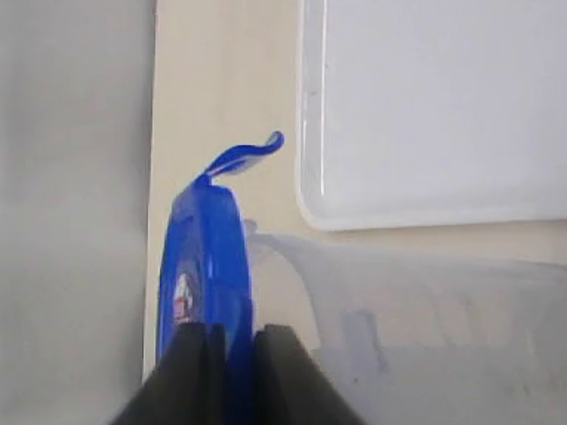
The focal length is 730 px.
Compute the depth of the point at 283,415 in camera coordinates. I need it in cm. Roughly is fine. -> 9 centimeters
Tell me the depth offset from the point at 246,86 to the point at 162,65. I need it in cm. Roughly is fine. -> 13 centimeters
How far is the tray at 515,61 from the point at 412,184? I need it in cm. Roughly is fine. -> 8 centimeters
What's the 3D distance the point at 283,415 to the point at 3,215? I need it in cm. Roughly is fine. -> 55 centimeters
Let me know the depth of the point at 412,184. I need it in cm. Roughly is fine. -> 38 centimeters
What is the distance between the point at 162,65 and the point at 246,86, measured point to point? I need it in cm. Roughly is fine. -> 16 centimeters
